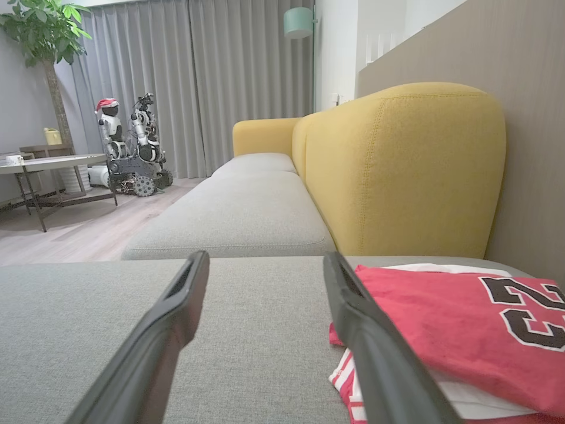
[request] Find the distance between the point at 411,195 and the camera. Report lengths in feet. Just the number.
[reply] 2.0
[request] I'd like the distance from the camera to the point at 446,274. Report lengths in feet. Just the number.
[reply] 1.1
[request] Say the depth of the point at 252,21. Report lengths in feet. Just the number.
[reply] 11.3
